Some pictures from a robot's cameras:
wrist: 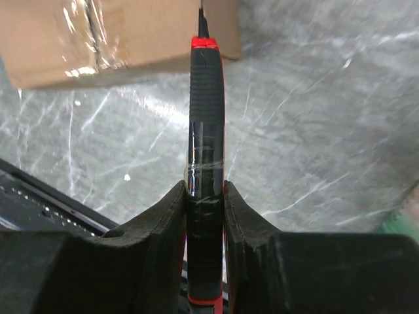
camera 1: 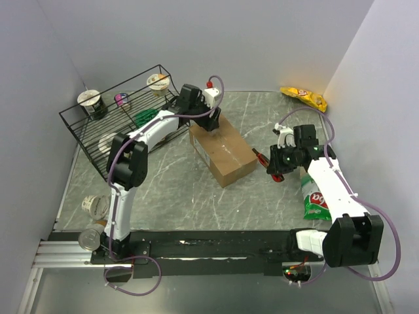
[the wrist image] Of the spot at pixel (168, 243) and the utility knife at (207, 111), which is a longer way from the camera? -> the utility knife at (207, 111)
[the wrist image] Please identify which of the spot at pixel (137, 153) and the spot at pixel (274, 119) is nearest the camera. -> the spot at pixel (274, 119)
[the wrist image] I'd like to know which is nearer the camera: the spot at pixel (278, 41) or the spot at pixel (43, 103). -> the spot at pixel (278, 41)
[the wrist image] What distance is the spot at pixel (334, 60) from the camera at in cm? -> 22.2 centimeters
